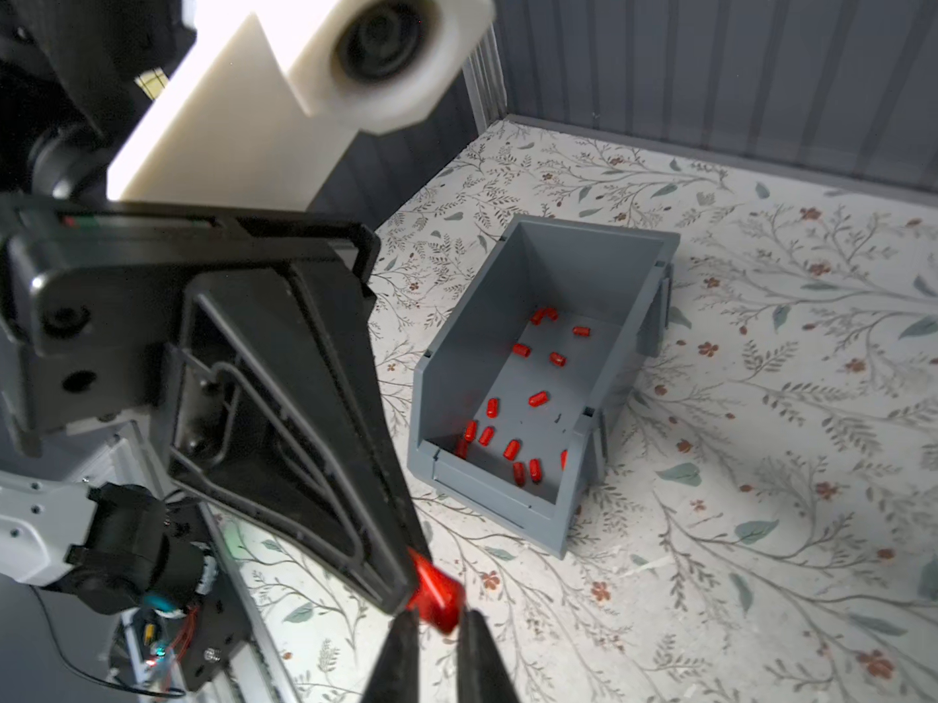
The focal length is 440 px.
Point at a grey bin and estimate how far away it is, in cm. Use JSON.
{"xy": [587, 269], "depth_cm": 43.6}
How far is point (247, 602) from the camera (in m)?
0.444
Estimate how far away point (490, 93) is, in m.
0.783
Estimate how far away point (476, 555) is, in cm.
39.3
